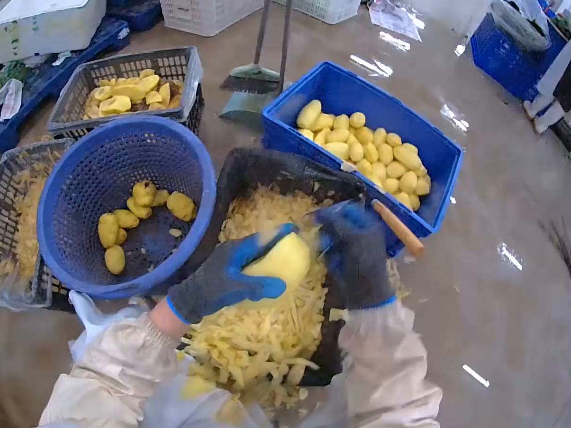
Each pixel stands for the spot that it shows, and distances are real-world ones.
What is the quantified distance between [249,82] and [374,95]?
488 millimetres

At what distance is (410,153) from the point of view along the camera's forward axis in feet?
3.34

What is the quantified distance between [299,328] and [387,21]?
2202 millimetres

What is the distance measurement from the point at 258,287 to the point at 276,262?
0.04 m

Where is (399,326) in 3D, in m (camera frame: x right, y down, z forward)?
(0.142, 0.131, 0.315)

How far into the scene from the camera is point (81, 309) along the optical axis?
379mm

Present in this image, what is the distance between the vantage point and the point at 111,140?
662mm

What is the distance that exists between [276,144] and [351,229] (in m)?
0.55

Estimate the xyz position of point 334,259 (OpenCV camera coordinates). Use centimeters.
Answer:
(6.3, 5.7, 36.3)

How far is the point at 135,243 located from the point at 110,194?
18.8 cm

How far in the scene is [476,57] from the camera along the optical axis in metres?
1.78

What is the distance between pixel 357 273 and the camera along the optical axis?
336 millimetres

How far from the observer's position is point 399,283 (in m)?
0.97

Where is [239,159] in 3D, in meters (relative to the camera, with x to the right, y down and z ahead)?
(-0.111, -0.137, 0.707)

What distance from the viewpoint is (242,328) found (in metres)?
0.58

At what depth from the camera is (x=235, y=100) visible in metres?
1.17

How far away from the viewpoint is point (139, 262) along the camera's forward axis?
32.52 inches

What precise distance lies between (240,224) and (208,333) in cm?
32.4
